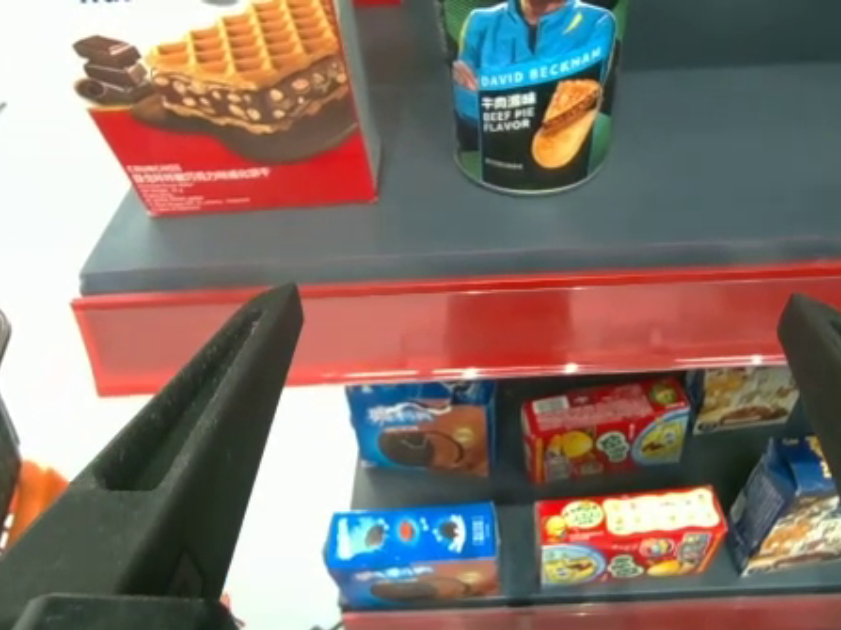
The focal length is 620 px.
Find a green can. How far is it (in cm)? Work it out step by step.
Position in the image: (537, 94)
Opposite edges: (452, 96), (612, 96)
Span in pixels = 612 - 452 = 160 px
Physical span ≈ 5.9 cm
Depth = focal length · physical span / span in pixels = 620 · 5.9 / 160 = 22.9 cm
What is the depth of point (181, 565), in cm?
8.0
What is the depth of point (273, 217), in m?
0.24
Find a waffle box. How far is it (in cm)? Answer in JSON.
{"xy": [228, 104], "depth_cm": 21.2}
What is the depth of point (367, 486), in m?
0.58
